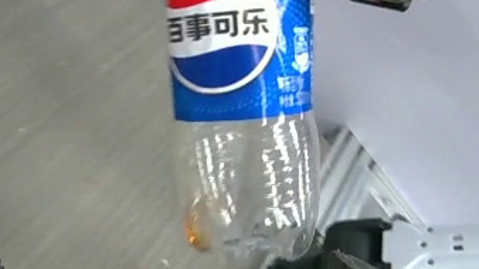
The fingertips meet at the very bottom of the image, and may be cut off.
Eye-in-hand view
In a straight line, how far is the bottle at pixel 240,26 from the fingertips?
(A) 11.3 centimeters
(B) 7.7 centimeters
A
